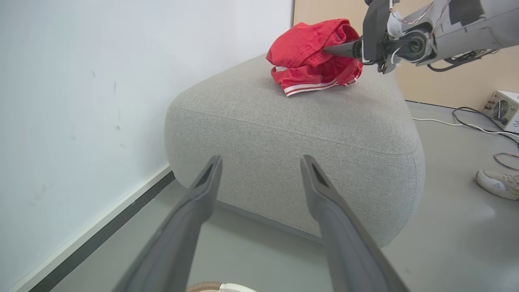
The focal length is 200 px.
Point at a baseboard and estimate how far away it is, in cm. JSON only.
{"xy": [49, 265], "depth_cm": 36.5}
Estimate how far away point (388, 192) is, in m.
0.32
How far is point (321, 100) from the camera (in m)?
0.39
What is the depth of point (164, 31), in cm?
49.9
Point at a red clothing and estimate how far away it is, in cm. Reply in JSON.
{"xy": [309, 70], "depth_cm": 36.7}
